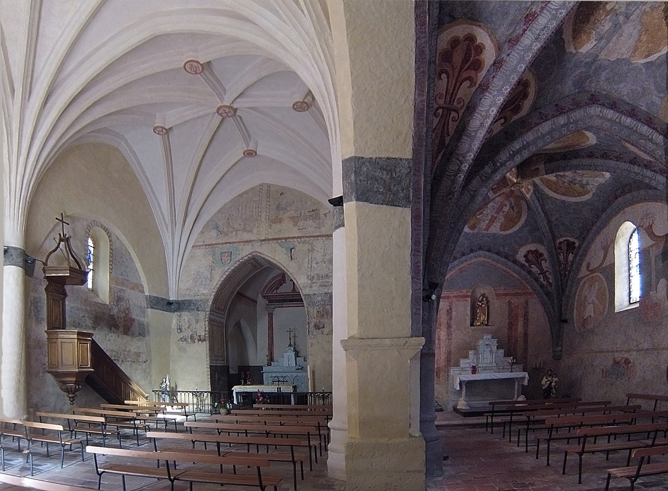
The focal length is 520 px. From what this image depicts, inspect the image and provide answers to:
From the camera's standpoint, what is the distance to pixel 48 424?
877cm

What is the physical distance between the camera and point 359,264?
4.37 metres

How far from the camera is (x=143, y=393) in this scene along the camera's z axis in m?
15.1

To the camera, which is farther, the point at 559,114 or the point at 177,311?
the point at 177,311

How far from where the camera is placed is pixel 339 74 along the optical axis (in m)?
4.38

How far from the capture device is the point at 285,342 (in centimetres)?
2370

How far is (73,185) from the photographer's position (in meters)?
13.3

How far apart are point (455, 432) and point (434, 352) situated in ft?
17.1

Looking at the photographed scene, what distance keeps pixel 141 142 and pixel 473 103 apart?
10.8m

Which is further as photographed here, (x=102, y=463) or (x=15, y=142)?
(x=15, y=142)

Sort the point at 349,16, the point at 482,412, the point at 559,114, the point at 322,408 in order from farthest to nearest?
the point at 482,412 > the point at 322,408 > the point at 559,114 > the point at 349,16

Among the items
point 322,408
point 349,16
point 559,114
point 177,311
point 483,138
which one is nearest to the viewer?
point 349,16

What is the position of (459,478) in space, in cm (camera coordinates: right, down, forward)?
(188, 348, 784)

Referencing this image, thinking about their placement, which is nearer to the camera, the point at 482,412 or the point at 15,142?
the point at 15,142

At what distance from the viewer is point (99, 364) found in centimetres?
1323

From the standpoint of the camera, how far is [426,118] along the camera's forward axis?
21.6ft

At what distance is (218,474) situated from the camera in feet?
20.2

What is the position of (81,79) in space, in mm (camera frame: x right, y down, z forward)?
(-5425, -3563, 11266)

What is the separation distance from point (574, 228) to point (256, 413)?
36.8ft

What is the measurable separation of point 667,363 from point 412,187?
424 inches

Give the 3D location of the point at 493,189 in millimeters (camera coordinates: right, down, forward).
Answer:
(4026, -1412, 13180)

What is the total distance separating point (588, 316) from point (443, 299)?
4.49 metres

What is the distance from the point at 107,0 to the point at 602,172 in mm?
12649
